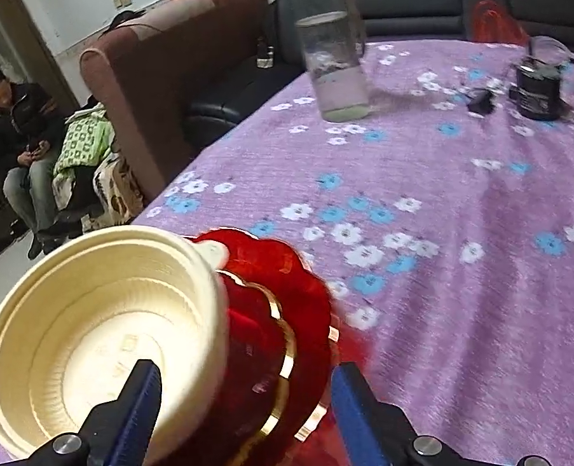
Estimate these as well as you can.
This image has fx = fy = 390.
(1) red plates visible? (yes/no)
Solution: yes
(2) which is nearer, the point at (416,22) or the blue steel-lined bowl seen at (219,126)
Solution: I don't see a blue steel-lined bowl.
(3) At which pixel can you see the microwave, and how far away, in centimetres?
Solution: I can't answer that: there isn't a microwave in the photo.
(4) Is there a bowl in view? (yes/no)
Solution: yes
